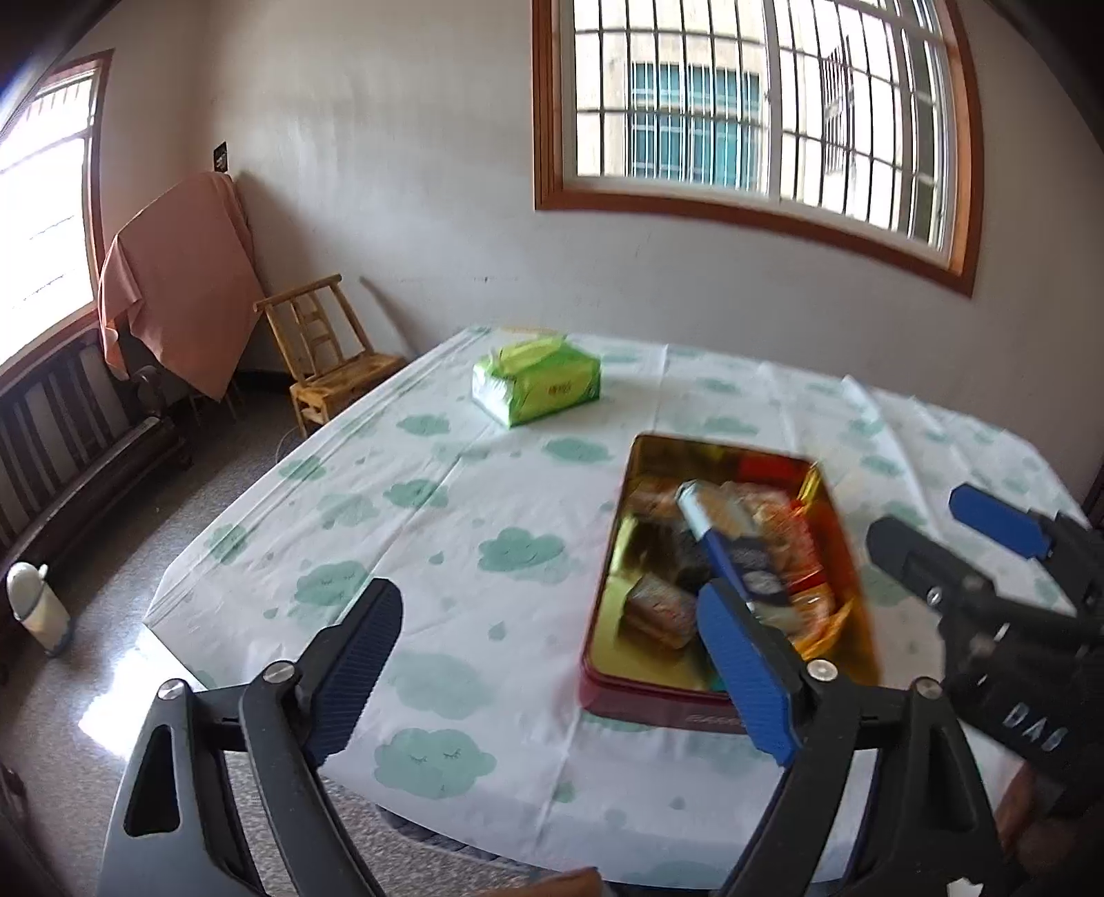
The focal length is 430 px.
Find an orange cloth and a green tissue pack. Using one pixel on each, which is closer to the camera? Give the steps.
Orange cloth: at (205, 325), depth ≈ 142.2 cm
Green tissue pack: at (535, 378), depth ≈ 47.4 cm
Depths: 47.4 < 142.2
Closer to the camera: green tissue pack
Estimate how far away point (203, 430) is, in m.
1.738
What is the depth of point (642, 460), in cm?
38.0
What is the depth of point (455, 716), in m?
0.214
